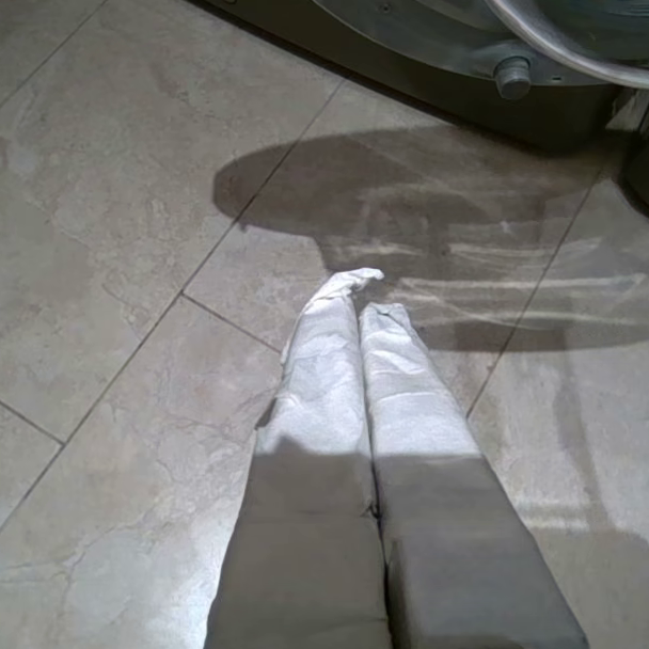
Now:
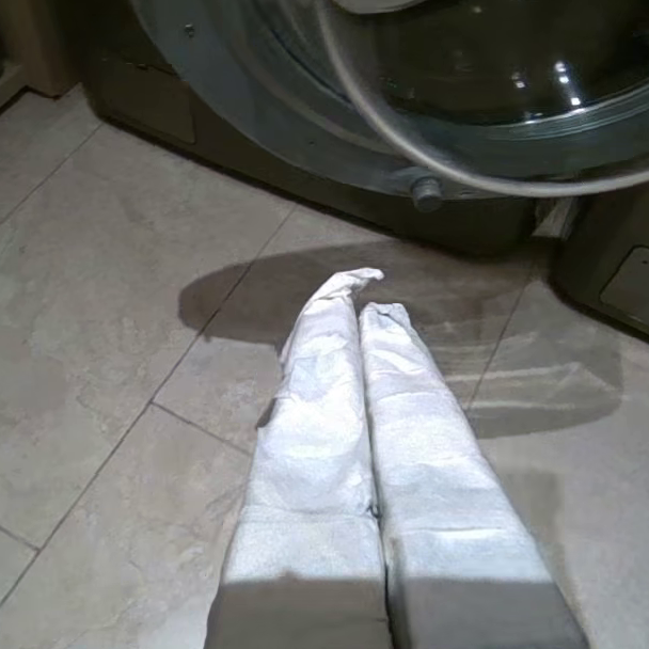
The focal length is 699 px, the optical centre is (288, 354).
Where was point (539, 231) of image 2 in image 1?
[614, 123]
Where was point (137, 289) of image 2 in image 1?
[168, 169]
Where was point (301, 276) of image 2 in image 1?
[347, 163]
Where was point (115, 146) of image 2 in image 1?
[146, 2]
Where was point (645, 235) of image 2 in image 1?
out of view
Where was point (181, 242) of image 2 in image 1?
[217, 118]
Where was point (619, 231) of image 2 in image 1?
out of view
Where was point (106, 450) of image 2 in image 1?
[133, 344]
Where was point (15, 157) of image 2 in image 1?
[34, 10]
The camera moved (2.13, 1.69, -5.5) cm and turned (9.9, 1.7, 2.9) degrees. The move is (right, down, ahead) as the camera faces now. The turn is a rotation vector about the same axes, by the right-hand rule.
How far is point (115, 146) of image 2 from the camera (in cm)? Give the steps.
In image 1: (146, 2)
Lens distortion: small
With the camera's turn undone = (146, 2) rotated by (-9.9, -1.7, -2.9) degrees = (121, 148)
Parallax in x = 121 - 115 = 6 px, too small to triangulate
Estimated depth ≈ 104.5 cm
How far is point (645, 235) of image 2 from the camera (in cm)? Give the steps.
In image 1: out of view, so can't triangulate
Estimated depth ≈ 77.0 cm
